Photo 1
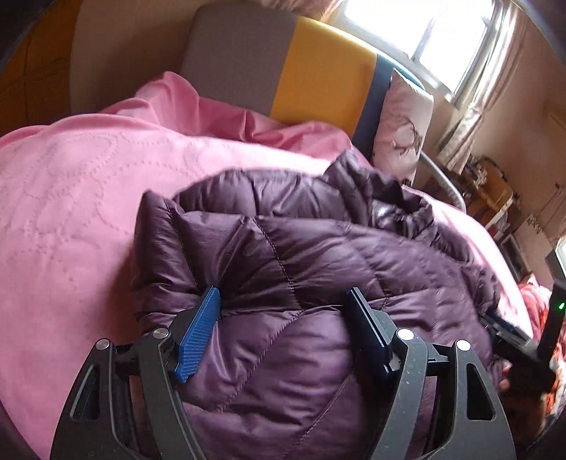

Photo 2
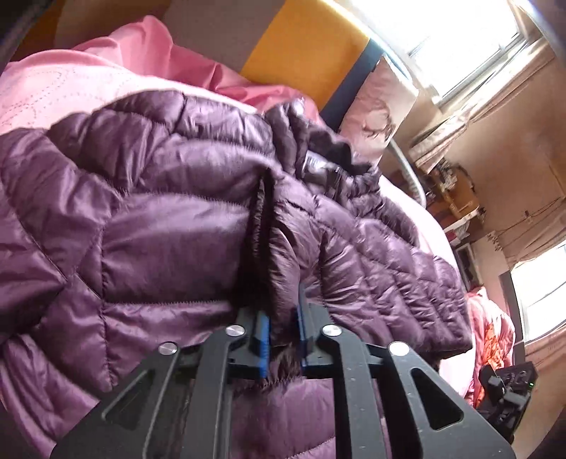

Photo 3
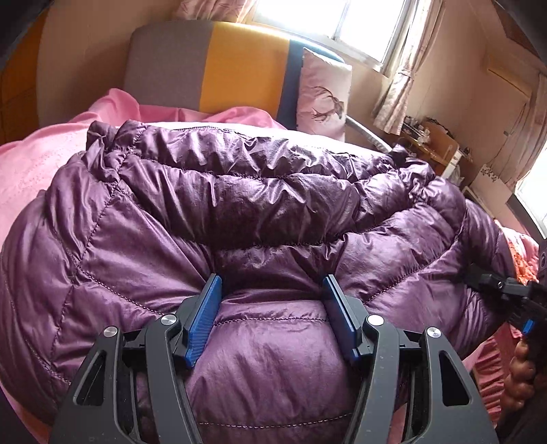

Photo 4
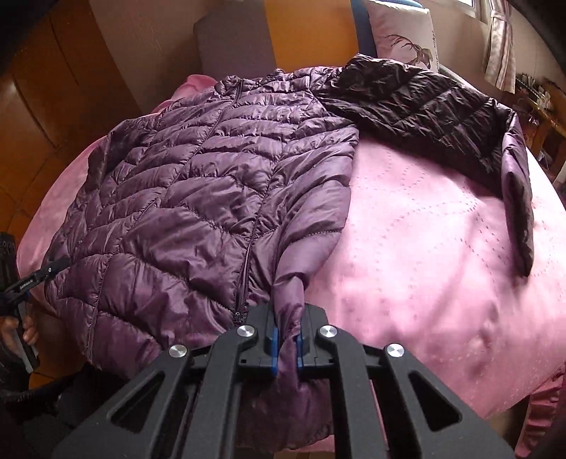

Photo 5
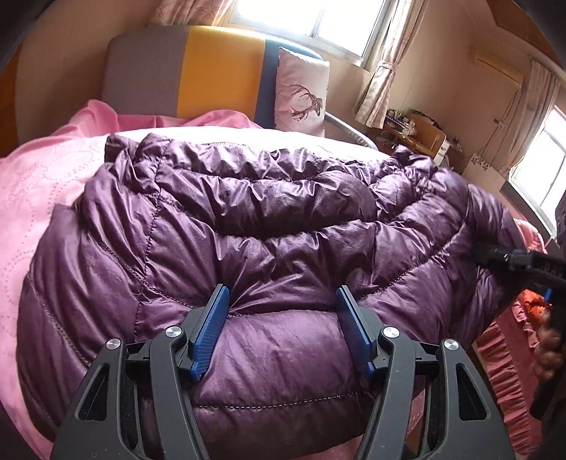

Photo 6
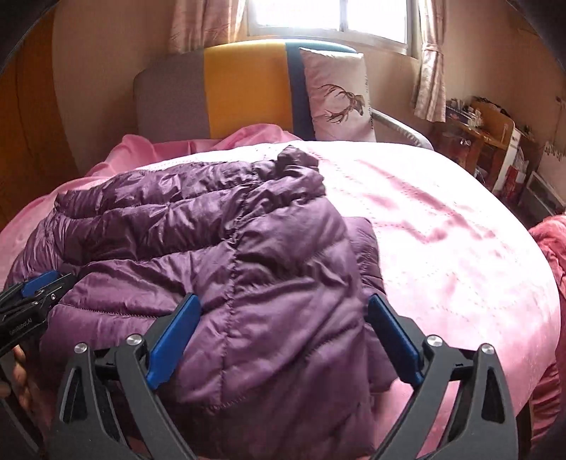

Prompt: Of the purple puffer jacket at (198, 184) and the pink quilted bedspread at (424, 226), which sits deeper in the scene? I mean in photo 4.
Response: The purple puffer jacket is more distant.

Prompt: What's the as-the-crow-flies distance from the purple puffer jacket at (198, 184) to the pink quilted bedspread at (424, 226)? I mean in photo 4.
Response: Straight line: 20.0 centimeters.

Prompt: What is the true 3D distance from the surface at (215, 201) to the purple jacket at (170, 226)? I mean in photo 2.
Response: Just about 3.6 centimeters.

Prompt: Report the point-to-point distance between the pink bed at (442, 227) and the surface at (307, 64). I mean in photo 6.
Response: Somewhere around 90.1 centimeters.

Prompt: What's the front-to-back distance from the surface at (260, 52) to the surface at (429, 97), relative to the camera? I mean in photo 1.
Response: It's 14.6 centimeters deeper.

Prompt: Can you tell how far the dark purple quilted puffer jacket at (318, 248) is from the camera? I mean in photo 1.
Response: Somewhere near 12.5 centimeters.

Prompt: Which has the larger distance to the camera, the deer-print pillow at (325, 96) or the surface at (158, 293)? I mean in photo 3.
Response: Looks like the deer-print pillow at (325, 96).

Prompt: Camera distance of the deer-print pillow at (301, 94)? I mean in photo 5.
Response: About 88.5 centimeters from the camera.

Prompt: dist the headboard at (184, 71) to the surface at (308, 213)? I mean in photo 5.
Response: Best guess: 98.5 centimeters.

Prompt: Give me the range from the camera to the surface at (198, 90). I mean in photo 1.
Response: Roughly 61.3 centimeters.

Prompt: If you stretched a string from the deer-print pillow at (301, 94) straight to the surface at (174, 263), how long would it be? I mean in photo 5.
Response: Roughly 104.8 centimeters.

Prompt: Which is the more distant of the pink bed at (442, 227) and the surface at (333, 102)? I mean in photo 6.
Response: Probably the surface at (333, 102).

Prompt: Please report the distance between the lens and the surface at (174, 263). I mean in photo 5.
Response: 11.7 centimeters from the camera.

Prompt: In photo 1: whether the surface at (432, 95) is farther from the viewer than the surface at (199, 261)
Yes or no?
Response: yes

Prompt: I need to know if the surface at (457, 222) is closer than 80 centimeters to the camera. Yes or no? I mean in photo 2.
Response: no

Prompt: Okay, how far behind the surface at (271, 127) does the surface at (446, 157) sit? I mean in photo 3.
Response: Looks like 67.4 centimeters.

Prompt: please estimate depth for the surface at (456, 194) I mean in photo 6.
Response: I'd say 28.6 centimeters.

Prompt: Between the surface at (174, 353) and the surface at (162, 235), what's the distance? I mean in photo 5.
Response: ~7.8 centimeters

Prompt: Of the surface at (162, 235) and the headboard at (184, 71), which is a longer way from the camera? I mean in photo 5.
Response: The headboard at (184, 71) is the more distant one.

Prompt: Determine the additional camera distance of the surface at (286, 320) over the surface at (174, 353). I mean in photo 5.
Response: by 4.2 centimeters

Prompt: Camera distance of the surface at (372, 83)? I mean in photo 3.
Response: Estimated at 125.8 centimeters.

